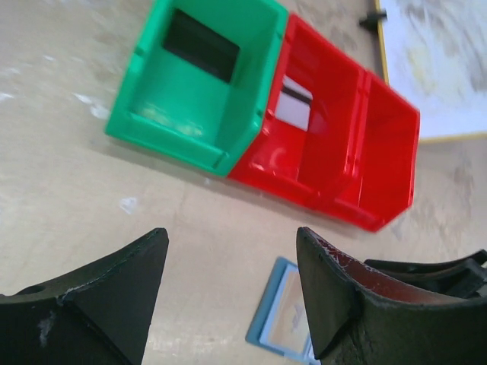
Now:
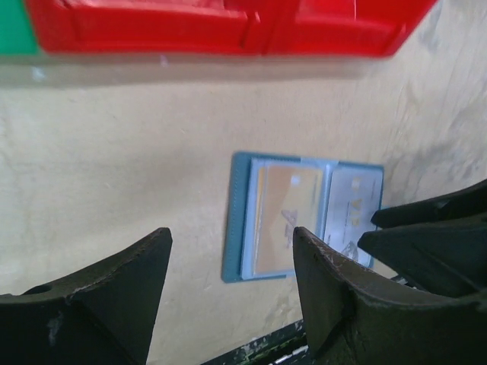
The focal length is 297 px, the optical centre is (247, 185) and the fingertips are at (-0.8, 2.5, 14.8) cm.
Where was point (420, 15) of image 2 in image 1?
[393, 216]
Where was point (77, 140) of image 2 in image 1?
[208, 218]
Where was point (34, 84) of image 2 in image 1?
[204, 185]
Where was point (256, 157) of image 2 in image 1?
[290, 264]
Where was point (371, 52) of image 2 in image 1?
[364, 227]
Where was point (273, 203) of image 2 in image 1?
[291, 298]
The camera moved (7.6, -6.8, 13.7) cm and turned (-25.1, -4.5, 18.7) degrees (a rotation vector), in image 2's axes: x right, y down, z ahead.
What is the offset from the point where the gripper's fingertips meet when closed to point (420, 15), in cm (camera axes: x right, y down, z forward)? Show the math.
Match in image 1: (393, 216)
Lens distortion: small
Corrected for the turn = (393, 216) rotated by (25.1, 4.5, -18.7) degrees = (418, 21)
Shift in y = 21 - 15 = 6 px, too small to triangulate
Depth ≈ 20.7 cm
Right of the camera ≈ 12.3 cm
Down from the camera ≈ -12.0 cm
From the fingertips = (right, down, depth) - fingertips = (12.3, -12.0, 20.7) - (-0.8, 2.5, 14.8) = (13.1, -14.5, 5.9) cm
Would closing now pinch that exact spot? no
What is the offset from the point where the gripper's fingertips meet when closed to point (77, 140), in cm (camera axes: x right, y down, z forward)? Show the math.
Match in image 1: (208, 218)
Lens distortion: small
Corrected for the turn = (208, 218) rotated by (25.1, 4.5, -18.7) degrees = (222, 94)
Shift in x = 222 - 77 = 145 px
Pixels from centre = 222 - 247 = -25 px
Depth = (focal length * move right - pixels from centre * move ahead) / shift = (297 * 7.6 - (-25) * 13.7) / 145 = (2257.2 - (-342.5)) / 145 = 2599.7 / 145 = 17.9 cm
Right of the camera = (x - centre x) * depth / focal length = (77 - 247) * 17.9 / 297 = -10.2 cm
Down from the camera = (y - centre y) * depth / focal length = (140 - 185) * 17.9 / 297 = -2.7 cm
From the fingertips = (right, down, depth) - fingertips = (-10.2, -2.7, 17.9) - (-0.8, 2.5, 14.8) = (-9.4, -5.2, 3.1) cm
Would closing now pinch that exact spot? no
